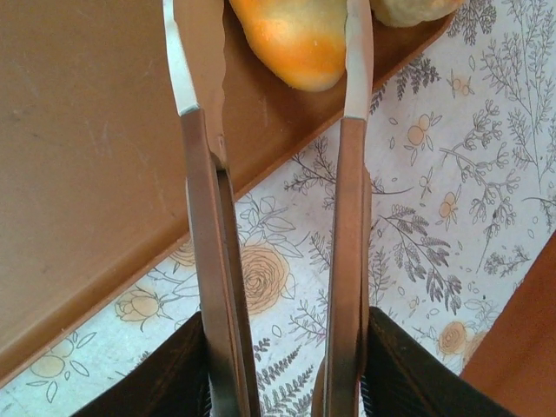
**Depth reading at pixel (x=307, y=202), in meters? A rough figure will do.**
0.18m.

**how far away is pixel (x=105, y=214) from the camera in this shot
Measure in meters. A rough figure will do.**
Estimated at 0.14m.

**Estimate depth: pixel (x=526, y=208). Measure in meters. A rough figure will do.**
0.26m from the camera.

